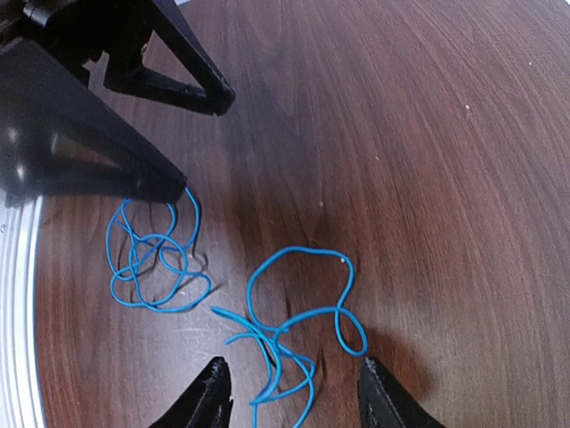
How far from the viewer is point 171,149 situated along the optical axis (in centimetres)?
23.1

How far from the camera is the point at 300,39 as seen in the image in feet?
0.82

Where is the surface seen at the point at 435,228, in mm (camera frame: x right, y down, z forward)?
(91, 10, 173)

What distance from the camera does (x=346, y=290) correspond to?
16.9 centimetres

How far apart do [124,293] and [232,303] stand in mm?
88

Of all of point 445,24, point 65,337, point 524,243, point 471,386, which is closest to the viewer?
point 471,386

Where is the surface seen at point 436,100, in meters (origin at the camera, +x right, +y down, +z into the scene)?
(0.114, -0.086, 0.203)

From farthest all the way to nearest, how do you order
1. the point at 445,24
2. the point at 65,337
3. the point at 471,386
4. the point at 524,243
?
the point at 445,24 > the point at 65,337 > the point at 524,243 > the point at 471,386

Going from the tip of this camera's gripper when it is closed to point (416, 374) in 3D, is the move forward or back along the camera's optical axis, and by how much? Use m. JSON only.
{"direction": "forward", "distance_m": 0.054}

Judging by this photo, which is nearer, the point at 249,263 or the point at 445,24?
the point at 249,263

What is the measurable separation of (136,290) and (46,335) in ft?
0.40

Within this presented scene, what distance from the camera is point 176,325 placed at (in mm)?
181

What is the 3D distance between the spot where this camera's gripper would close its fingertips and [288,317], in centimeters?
8.0

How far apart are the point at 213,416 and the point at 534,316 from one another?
19.1 centimetres

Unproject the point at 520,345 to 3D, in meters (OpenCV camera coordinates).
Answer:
(0.144, 0.083, 0.136)

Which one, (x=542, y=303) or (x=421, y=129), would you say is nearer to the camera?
(x=542, y=303)

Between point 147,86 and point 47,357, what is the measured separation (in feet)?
0.81

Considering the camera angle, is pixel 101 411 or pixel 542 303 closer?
pixel 542 303

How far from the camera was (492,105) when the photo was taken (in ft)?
0.63

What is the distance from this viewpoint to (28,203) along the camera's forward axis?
25.4 cm

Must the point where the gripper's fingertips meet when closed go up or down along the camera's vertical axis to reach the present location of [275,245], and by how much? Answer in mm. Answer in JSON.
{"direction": "up", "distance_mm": 34}

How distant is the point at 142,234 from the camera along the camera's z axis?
0.21m

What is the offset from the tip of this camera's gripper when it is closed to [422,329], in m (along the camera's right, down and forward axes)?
(0.076, 0.013, 0.062)

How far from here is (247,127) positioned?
0.22 meters

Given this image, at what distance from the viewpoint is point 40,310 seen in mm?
205

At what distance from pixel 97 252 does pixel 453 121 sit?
0.974 feet

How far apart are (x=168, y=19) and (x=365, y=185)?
149 millimetres
